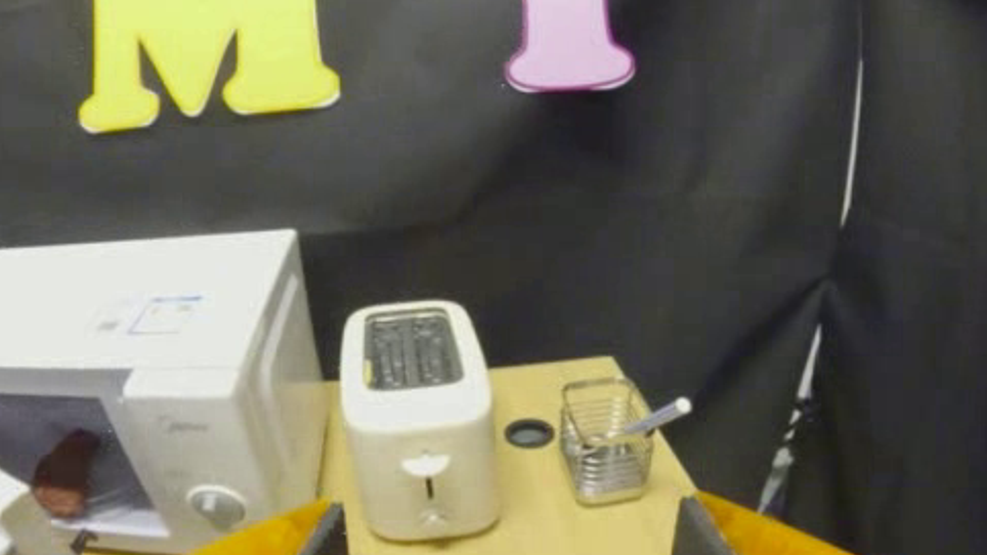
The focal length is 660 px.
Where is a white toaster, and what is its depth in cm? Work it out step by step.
Pixel: (418, 398)
Opposite edges: (347, 428), (492, 412)
Apparent size = √((492 - 347)² + (428 - 412)²) = 146 px
True size ≈ 11.8 cm
Distance from the camera = focal length · true size / apparent size = 660 · 11.8 / 146 = 53.3 cm
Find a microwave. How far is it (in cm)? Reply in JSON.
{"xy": [80, 388], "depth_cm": 39.7}
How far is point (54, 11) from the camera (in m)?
0.668
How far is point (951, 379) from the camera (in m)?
0.716
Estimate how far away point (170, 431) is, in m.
0.391
